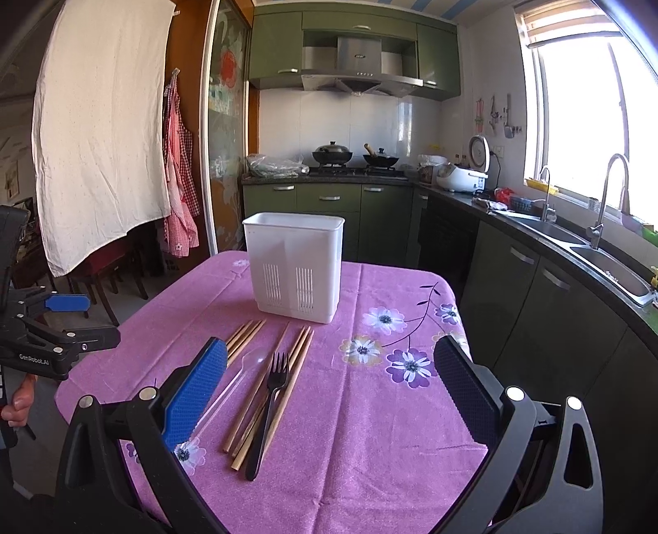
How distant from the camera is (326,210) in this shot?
1816mm

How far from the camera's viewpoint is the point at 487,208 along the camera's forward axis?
3.168 feet

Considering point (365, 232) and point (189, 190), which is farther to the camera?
point (365, 232)

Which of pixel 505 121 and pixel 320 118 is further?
pixel 320 118

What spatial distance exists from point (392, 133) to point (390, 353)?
225.1 cm

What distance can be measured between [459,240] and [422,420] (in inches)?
42.59

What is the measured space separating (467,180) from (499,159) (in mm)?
405

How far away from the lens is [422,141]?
2.064 meters

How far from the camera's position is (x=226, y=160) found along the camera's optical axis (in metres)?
1.441

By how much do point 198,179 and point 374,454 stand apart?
53.68 inches

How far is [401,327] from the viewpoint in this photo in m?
0.384

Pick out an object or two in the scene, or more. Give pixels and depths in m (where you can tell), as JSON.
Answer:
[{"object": "white slotted utensil holder", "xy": [296, 265], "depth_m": 0.355}, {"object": "black fork", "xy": [266, 410], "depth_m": 0.241}, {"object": "white cloth", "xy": [103, 136]}, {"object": "purple flowered tablecloth", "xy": [369, 432], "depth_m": 0.225}, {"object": "clear plastic spoon", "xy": [230, 391]}, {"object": "sink", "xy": [609, 271]}]

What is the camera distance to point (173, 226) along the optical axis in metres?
1.128

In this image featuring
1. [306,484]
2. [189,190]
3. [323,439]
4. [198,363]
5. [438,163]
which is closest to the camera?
[198,363]

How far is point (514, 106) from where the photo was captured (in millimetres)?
1042

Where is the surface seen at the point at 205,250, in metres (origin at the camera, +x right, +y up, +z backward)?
(-0.681, 0.117, -1.309)

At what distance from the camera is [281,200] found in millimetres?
1770

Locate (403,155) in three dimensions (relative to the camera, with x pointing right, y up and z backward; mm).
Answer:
(718, 1085, -2117)
